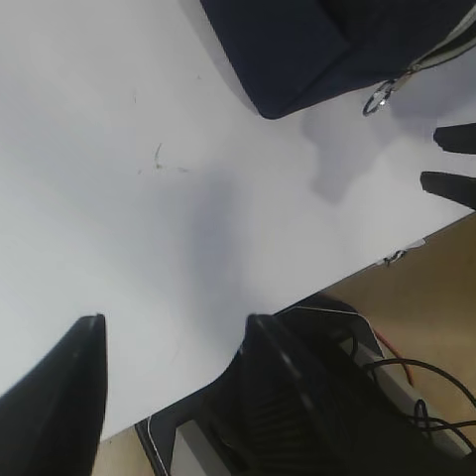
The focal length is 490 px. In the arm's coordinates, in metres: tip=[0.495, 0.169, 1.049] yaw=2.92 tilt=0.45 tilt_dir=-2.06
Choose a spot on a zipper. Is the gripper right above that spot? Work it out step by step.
Zipper: at (428, 61)
Where the gripper would land: (128, 284)
Error right in the picture ~ 0.170 m
Error up in the picture ~ 0.139 m
Picture right, in the arm's axes = (cos(yaw), sin(yaw)) = (cos(2.92), sin(2.92)) = (-0.976, 0.220)
Picture up, in the arm's axes = (-sin(yaw), cos(yaw)) = (-0.220, -0.976)
Move = error right * picture right + error up * picture up = 0.170 * (-0.976, 0.220) + 0.139 * (-0.220, -0.976) = (-0.197, -0.098) m
New position = tip + move = (0.495, 0.169) + (-0.197, -0.098) = (0.298, 0.071) m
Distance to move = sqrt((-0.197)**2 + (-0.098)**2) = 0.220 m
Lined up (within 0.02 m)? 0.220 >= 0.02, so no
